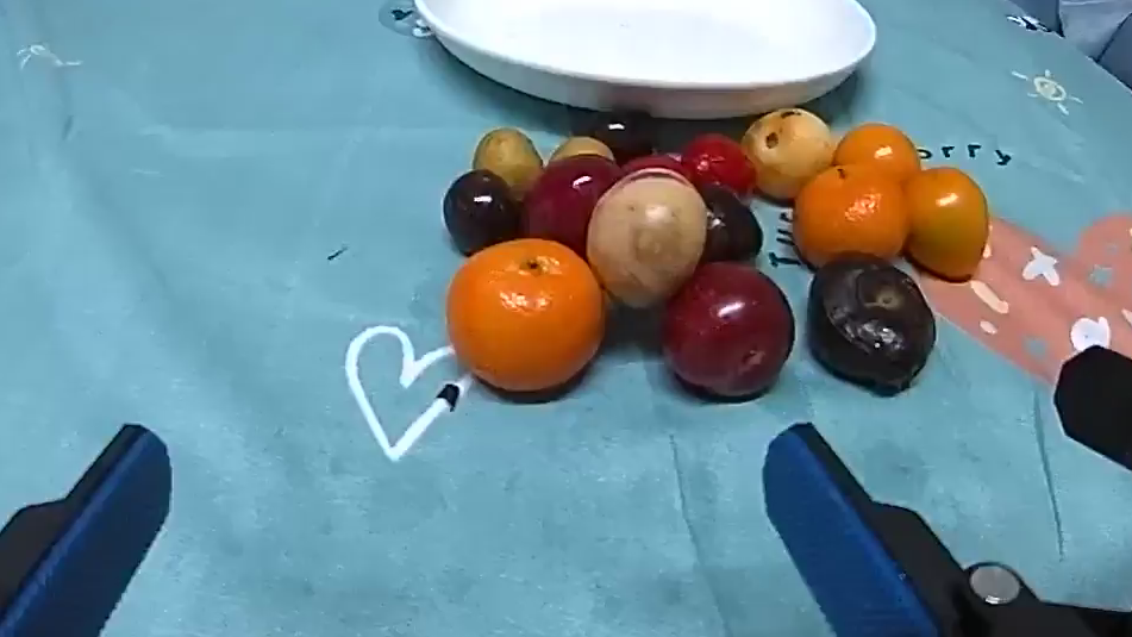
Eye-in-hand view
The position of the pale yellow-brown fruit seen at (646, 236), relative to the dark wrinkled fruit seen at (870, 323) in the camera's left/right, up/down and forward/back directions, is 74 millimetres to the left, 27 millimetres up and 2 millimetres back.
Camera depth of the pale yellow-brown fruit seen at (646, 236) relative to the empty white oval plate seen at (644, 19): closer.
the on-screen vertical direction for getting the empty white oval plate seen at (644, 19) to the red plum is down
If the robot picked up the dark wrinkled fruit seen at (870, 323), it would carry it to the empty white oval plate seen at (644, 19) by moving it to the left in the frame.
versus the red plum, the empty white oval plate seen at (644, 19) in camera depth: farther
